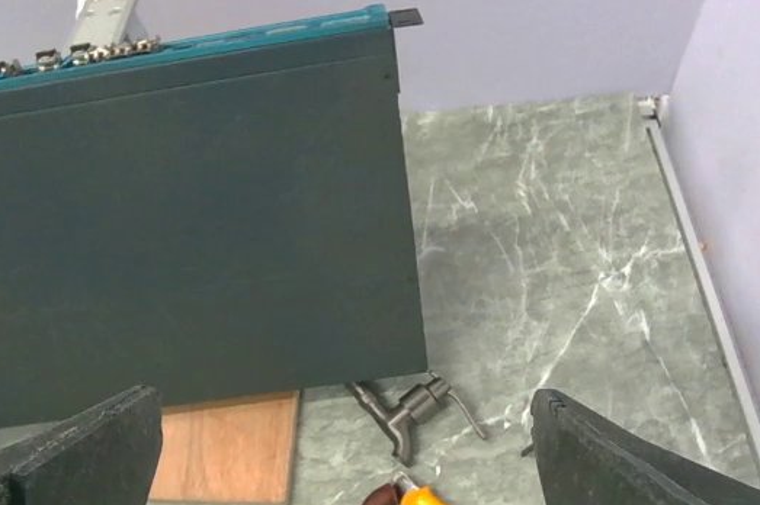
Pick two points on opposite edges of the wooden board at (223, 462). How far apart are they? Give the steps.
True size ≈ 9.0 cm
Edge pixels: (223, 503), (225, 401)
Size in the image = sqrt((225 - 223)^2 + (503 - 401)^2) = 102 px
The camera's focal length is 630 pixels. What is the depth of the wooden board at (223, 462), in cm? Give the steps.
Distance = focal length * true size / size in the image = 630 * 9.0 / 102 = 55.6 cm
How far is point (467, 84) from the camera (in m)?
0.712
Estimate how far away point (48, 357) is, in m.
0.525
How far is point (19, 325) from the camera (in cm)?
50.2
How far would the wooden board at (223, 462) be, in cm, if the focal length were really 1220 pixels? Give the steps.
Distance = focal length * true size / size in the image = 1220 * 9.0 / 102 = 107.6 cm
